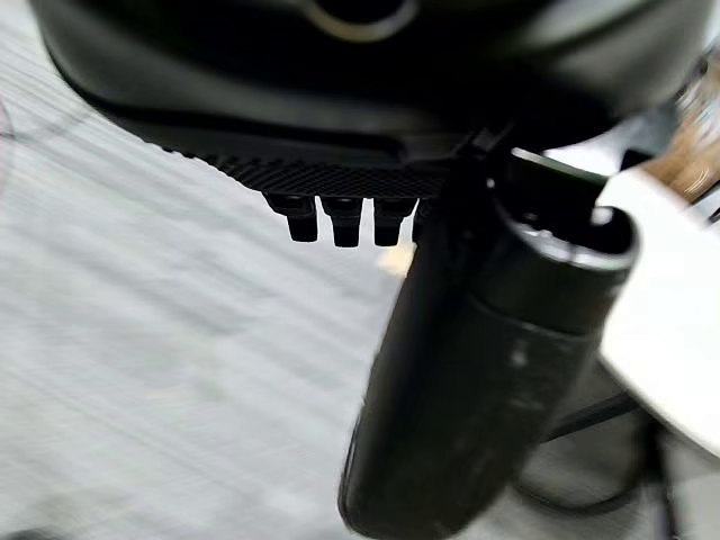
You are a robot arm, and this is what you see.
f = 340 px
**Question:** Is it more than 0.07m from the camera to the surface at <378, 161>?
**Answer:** No

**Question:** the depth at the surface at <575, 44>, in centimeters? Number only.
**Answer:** 3.9

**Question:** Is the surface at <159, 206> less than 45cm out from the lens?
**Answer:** No

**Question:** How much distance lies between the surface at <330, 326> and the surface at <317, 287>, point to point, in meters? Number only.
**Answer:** 0.118

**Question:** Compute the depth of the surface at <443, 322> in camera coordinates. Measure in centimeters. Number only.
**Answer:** 5.2

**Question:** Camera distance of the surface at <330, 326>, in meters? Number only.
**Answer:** 0.797

